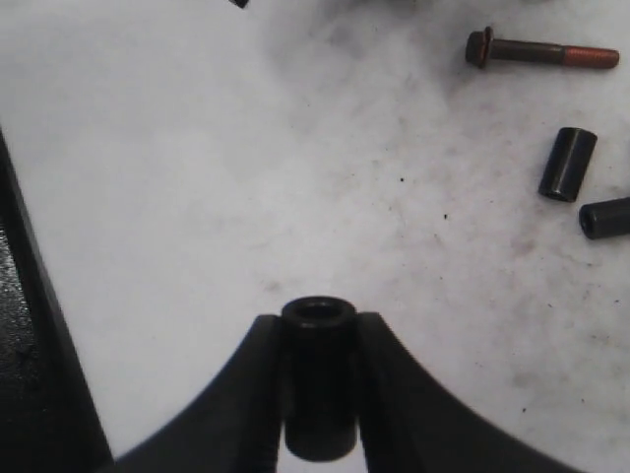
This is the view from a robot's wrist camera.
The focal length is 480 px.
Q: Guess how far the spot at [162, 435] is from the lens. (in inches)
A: 2.8 inches
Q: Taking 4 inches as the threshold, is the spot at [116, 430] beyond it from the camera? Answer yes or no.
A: Yes
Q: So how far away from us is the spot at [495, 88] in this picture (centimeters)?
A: 25.5 centimeters
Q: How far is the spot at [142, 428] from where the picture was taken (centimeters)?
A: 26.6 centimeters
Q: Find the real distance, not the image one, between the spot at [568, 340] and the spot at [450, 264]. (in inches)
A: 2.7 inches
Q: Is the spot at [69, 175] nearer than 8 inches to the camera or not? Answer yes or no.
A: No
